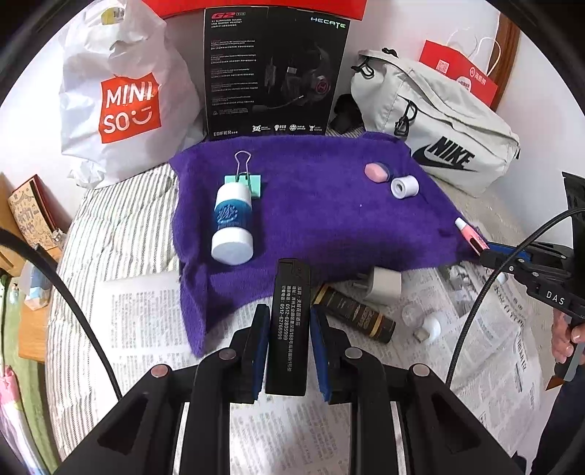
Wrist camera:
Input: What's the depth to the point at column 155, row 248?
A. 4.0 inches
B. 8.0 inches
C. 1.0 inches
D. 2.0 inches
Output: B
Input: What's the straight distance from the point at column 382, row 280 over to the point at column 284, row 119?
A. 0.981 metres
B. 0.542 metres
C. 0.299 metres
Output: C
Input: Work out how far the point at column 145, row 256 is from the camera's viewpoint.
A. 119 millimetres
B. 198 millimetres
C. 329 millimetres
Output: B
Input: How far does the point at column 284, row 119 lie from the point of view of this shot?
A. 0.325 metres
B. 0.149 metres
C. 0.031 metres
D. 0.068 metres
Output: A
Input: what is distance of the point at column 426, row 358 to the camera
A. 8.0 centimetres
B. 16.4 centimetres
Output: B
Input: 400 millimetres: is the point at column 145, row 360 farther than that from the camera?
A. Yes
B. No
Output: B
